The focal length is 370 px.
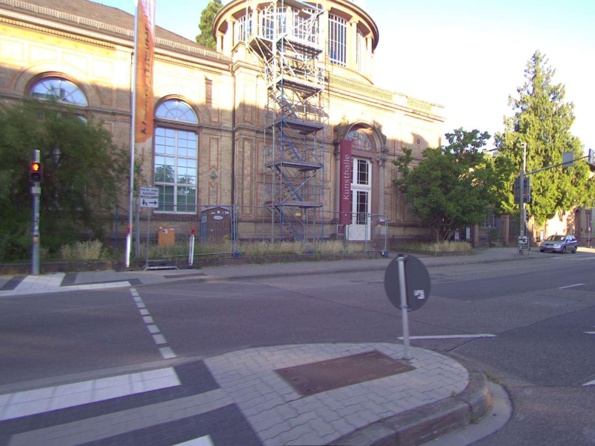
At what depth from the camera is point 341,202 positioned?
1866 cm

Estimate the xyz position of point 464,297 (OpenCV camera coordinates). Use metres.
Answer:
(3.78, 1.61, 8.05)

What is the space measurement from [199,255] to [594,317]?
11.9 meters

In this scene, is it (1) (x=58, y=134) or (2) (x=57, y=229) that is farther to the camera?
(2) (x=57, y=229)

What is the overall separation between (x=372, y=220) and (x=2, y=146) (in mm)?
18811

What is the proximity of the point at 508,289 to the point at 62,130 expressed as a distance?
13.9 meters

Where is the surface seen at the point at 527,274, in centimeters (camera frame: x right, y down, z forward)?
(809, 174, 1239)

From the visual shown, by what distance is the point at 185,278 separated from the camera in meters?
10.9

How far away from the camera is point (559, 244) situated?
2806cm

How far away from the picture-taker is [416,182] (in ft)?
71.4

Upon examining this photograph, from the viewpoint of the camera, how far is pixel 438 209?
22514 millimetres

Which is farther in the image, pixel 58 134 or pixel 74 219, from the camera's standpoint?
pixel 74 219

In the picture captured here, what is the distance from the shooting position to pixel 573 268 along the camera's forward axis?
14422 mm

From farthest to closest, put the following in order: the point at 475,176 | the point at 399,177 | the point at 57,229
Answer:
the point at 399,177, the point at 475,176, the point at 57,229

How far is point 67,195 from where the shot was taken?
14.6 m

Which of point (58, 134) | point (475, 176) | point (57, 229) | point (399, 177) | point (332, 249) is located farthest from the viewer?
point (399, 177)

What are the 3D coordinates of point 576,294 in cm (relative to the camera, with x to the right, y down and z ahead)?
(663, 162, 831)

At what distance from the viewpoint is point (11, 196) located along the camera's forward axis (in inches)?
505

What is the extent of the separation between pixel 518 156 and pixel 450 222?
1685cm

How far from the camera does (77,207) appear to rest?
1489cm

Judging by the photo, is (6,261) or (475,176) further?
(475,176)

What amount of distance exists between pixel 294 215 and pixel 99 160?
881cm

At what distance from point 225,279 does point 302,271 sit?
3.11 metres
